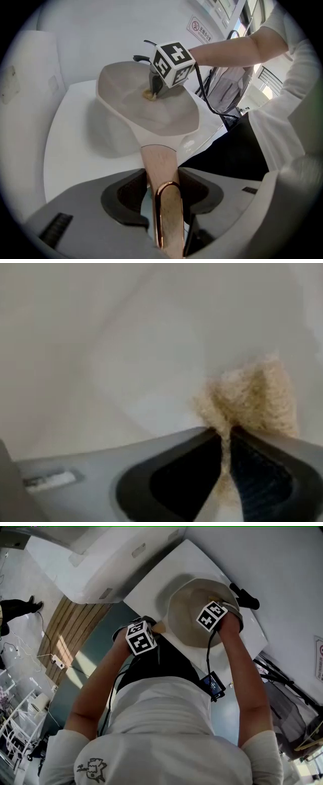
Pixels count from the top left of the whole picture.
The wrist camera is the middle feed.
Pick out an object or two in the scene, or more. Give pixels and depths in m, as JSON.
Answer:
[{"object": "tan scrubber", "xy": [253, 398], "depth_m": 0.104}]

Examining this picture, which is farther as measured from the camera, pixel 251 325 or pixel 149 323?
pixel 149 323

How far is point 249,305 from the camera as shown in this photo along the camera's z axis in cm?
9.7

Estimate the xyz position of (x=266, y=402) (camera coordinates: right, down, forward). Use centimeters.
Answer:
(7.0, 1.0, 10.0)

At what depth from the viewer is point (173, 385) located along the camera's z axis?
135mm

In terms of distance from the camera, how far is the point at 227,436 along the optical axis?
108 millimetres

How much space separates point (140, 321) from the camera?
12.9cm

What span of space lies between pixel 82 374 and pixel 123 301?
0.075m

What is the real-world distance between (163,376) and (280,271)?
0.126 metres

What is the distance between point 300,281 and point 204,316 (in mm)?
83

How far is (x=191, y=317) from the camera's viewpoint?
0.116m

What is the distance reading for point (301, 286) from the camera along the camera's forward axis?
0.074m

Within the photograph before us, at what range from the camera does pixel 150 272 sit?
0.113m

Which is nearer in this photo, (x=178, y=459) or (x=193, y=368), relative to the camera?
(x=178, y=459)

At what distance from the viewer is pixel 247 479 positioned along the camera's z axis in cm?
8.9

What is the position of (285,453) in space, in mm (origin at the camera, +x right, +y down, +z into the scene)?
(53, 32, 64)

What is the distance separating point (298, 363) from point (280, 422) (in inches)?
1.82
